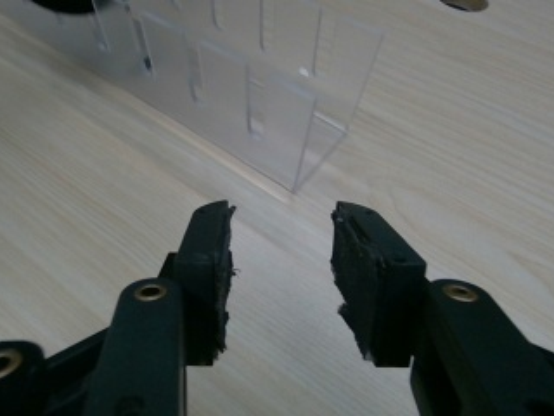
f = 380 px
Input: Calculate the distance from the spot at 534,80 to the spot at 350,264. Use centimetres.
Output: 30.6 cm
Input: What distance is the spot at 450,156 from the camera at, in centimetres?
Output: 25.0 cm
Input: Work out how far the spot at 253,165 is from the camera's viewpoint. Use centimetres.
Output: 21.9 cm
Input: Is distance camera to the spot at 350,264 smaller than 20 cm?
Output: Yes
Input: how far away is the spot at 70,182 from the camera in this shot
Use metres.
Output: 0.199 m
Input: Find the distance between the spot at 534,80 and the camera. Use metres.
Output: 0.310 m
